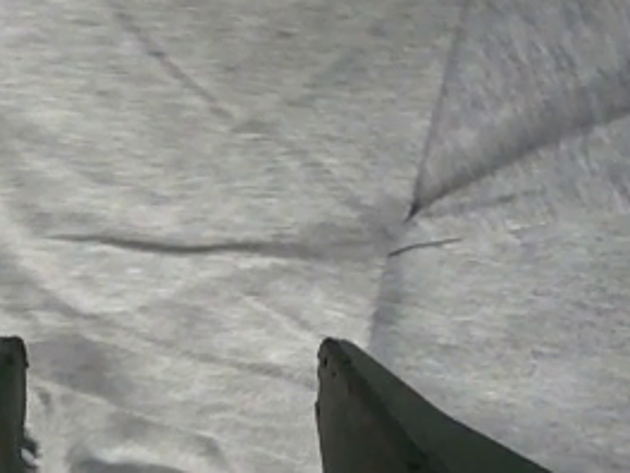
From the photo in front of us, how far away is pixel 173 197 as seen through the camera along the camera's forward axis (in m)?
0.220

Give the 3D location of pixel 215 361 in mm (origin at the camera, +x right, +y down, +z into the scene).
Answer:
(-26, 33, 245)

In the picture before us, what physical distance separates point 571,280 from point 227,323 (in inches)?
3.24

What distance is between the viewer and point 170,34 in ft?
0.650

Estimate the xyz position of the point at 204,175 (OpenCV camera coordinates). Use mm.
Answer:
(-26, -14, 216)

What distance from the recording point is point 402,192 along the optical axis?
20.8 cm

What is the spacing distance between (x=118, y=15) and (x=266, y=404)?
0.110 meters

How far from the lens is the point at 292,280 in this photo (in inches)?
8.91

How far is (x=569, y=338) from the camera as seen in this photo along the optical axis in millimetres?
218

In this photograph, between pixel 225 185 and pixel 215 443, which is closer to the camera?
pixel 225 185

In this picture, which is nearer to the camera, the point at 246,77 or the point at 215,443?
the point at 246,77

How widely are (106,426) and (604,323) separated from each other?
0.455 feet

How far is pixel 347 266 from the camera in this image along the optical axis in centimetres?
22.1

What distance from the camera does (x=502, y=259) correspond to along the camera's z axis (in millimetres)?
210

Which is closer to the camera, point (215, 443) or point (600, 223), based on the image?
point (600, 223)

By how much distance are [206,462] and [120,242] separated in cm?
7.4

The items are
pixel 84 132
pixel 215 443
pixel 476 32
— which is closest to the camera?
pixel 476 32

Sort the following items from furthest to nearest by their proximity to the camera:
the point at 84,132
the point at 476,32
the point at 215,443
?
the point at 215,443 → the point at 84,132 → the point at 476,32

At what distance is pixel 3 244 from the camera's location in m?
0.239

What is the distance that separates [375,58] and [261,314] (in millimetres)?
74

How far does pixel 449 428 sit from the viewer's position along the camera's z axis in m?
0.109

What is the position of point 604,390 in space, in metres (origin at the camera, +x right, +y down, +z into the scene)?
(0.065, 0.035, 0.224)

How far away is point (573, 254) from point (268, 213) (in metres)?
0.066
